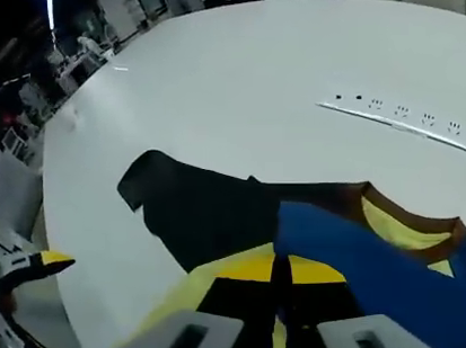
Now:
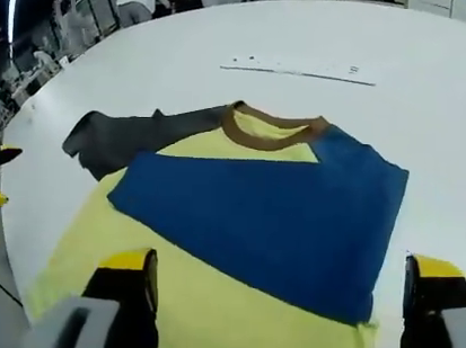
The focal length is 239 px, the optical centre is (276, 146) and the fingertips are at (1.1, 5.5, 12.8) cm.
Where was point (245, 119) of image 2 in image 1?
[376, 214]
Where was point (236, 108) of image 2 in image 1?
[364, 194]
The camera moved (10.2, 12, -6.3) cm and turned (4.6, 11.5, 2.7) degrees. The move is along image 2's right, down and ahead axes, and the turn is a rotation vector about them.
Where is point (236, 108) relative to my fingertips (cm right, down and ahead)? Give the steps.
In image 1: (364, 194)
Lens distortion: small
Without the rotation = (364, 194) rotated by (-4.6, -11.5, -2.7) degrees = (316, 208)
Parallax in y = 208 - 108 = 100 px
Pixels from centre = 208 - 146 = 62 px
Depth = (focal length × move down - pixels from centre × move ahead) / parallax = (239 × 12 - 62 × (-6.3)) / 100 = (2868 - (-390.6)) / 100 = 3258.6 / 100 = 32.6 cm
Right of the camera ≈ -5.6 cm
Down from the camera ≈ -5.3 cm
From the fingertips = (right, down, depth) - fingertips = (-5.6, -5.3, 32.6) - (1.1, 5.5, 12.8) = (-6.7, -10.8, 19.8) cm
Between the fingers? no
